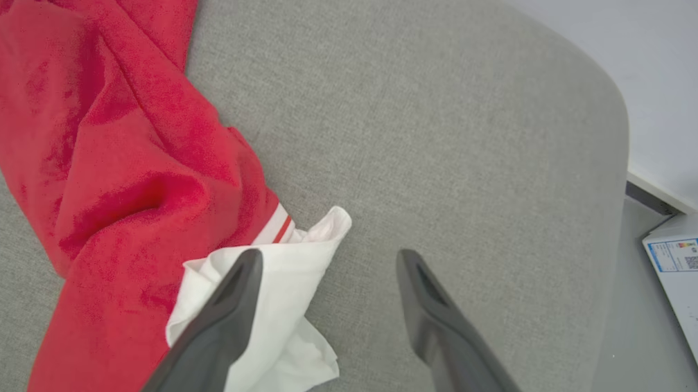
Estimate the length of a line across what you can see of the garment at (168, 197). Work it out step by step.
Actual size ≈ 13.0 cm
Edges: (30, 222), (265, 181)
Apparent size = √((265 − 30)² + (222 − 181)²) = 239 px
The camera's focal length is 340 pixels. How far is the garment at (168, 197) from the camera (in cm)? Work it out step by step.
Depth = focal length × actual size ÷ apparent size = 340 × 13.0 ÷ 239 = 18.5 cm
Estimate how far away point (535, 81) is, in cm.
30.6
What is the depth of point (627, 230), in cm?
77.9
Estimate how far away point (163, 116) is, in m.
0.204
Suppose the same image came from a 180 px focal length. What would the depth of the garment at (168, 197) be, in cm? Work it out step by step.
Depth = focal length × actual size ÷ apparent size = 180 × 13.0 ÷ 239 = 9.8 cm
